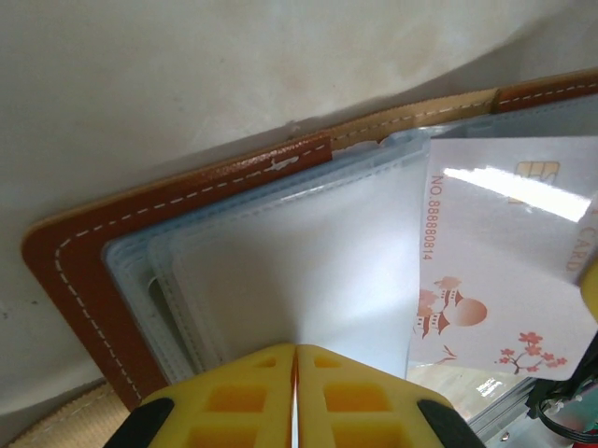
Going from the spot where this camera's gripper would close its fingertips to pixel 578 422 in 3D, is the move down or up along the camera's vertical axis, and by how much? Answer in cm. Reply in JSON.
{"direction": "down", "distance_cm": 16.6}

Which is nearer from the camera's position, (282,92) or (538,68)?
(282,92)

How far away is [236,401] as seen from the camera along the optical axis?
0.072 metres

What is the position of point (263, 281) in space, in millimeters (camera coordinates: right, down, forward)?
(-6, 11, 77)

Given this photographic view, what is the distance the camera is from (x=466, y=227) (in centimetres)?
9.3

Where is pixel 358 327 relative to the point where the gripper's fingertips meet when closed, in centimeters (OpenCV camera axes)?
(1.7, -0.7, 0.5)

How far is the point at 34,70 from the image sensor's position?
0.162ft

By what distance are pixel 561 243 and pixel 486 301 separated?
25mm

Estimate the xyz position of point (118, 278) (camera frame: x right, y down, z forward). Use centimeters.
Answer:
(-3.1, 0.9, 6.5)

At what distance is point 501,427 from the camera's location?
11.91 inches

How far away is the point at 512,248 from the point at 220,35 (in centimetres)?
8.7

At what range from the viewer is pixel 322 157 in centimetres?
7.5

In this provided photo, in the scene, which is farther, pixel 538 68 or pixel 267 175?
pixel 538 68

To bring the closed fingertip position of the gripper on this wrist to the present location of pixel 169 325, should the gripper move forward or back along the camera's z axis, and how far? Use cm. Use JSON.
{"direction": "back", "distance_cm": 2.0}

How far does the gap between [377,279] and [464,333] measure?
0.044m

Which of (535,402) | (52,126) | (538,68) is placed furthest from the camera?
(535,402)

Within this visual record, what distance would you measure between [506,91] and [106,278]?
0.099 m

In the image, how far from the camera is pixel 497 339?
11.5cm

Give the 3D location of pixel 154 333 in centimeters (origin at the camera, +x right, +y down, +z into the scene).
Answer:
(-2.8, 2.1, 7.3)

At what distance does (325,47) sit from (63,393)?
88mm

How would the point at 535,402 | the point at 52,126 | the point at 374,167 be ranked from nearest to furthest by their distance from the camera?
the point at 52,126, the point at 374,167, the point at 535,402

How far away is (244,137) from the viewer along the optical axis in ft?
0.226

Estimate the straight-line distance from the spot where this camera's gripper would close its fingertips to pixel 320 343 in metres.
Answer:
0.008

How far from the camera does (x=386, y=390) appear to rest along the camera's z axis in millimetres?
67

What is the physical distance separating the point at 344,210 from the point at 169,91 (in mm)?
40

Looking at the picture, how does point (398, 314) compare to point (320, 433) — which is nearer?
point (320, 433)

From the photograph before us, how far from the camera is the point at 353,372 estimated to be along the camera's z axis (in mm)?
74
